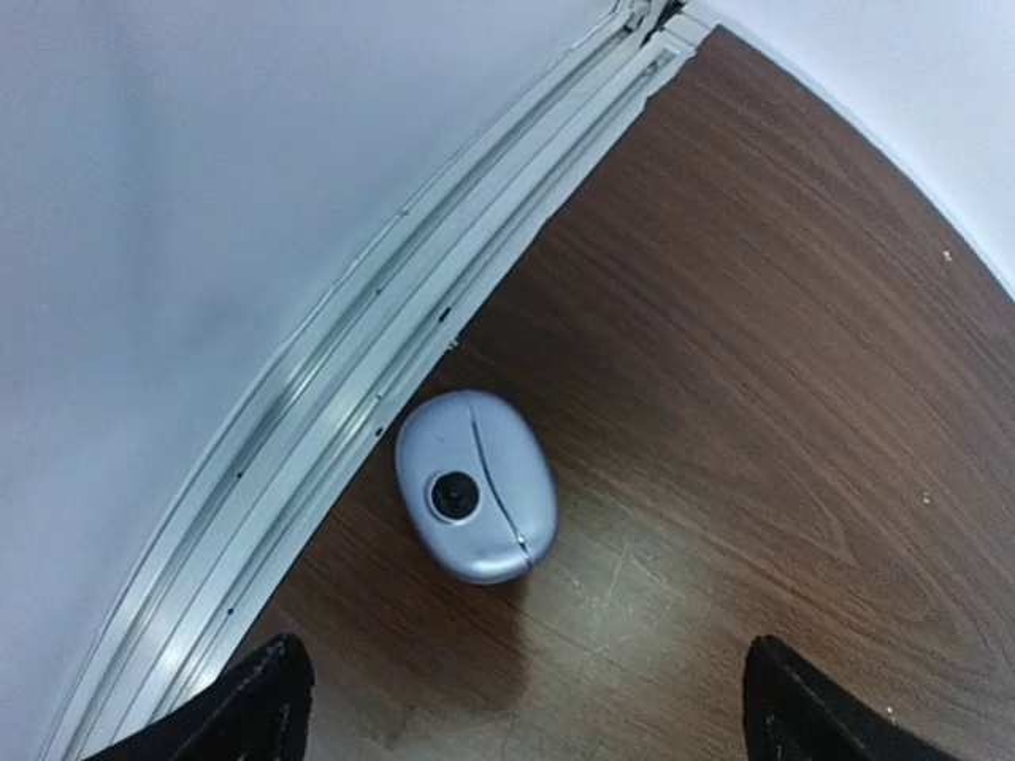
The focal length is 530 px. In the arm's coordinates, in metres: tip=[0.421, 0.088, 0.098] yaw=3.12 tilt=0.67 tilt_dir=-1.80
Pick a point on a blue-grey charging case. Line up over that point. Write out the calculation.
Blue-grey charging case: pixel (478, 487)
Spot straight below the gripper: (486, 604)
Gap right in the picture ≈ -0.005 m
Gap up in the picture ≈ 0.040 m
Picture right, in the arm's axes = (cos(yaw), sin(yaw)) = (cos(3.12), sin(3.12)) = (-1.000, 0.022)
Picture up, in the arm's axes = (-sin(yaw), cos(yaw)) = (-0.022, -1.000)
Move = gap right × picture right + gap up × picture up = -0.005 × (-1.000, 0.022) + 0.040 × (-0.022, -1.000) = (0.004, -0.040) m
Target = tip + move = (0.421, 0.088) + (0.004, -0.040) = (0.425, 0.048) m
Length of the move = √(0.004² + (-0.040)²) = 0.040 m
Lined up to begin with (within 0.02 m)? 0.040 ≥ 0.02, so no
